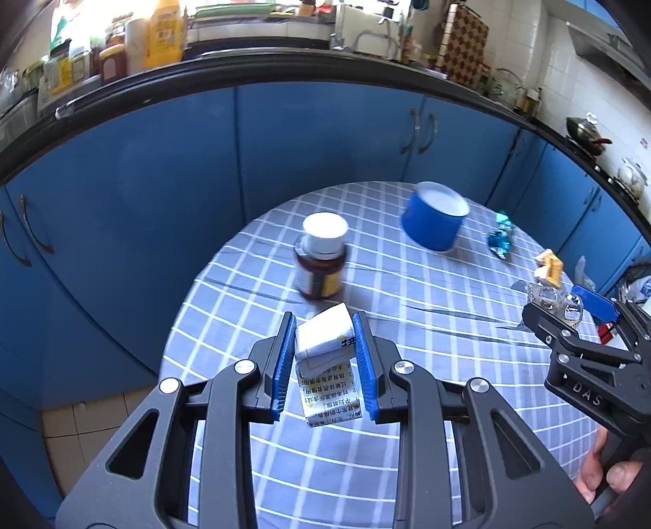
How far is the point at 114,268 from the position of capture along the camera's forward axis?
0.31 metres

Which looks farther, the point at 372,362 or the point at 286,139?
the point at 286,139

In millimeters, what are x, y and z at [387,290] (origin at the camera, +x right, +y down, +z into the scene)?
(61, 27, 237)

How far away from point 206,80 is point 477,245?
0.42 metres

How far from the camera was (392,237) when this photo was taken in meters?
0.29

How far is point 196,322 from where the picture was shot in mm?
190

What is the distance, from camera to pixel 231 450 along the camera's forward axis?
4.3 centimetres

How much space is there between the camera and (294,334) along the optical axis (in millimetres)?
116

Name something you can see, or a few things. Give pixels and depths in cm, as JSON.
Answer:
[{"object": "folded white printed leaflet", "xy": [326, 366], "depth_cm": 12.0}, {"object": "checked tablecloth", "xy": [407, 309], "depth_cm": 22.4}]

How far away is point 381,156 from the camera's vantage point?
0.47 meters

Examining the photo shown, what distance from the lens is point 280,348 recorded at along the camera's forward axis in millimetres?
89

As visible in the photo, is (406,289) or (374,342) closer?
(374,342)

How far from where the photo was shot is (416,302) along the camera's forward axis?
23.0cm

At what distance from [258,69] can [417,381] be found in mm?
353

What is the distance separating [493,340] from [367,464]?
17.3 centimetres

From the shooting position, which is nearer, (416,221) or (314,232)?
(314,232)

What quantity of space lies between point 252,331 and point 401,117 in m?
0.46

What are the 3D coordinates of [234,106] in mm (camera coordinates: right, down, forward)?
(-118, -203, 268)
